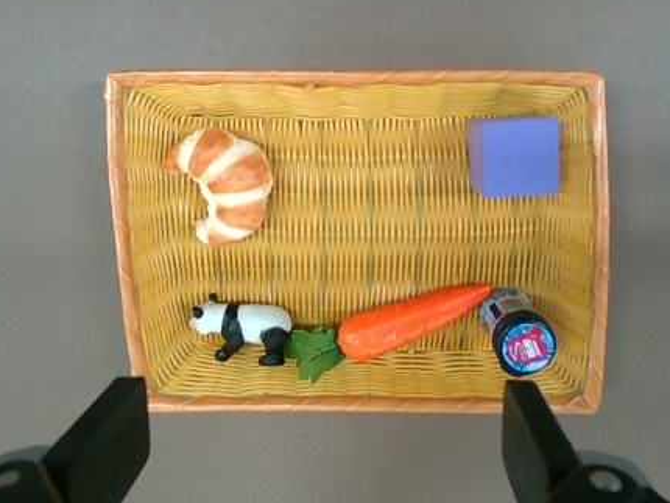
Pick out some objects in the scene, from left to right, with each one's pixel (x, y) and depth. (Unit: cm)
croissant: [234, 176]; 48.7 cm
panda figurine: [268, 326]; 52.4 cm
orange carrot: [370, 334]; 52.2 cm
yellow wicker basket: [373, 203]; 54.1 cm
blue block: [514, 156]; 47.3 cm

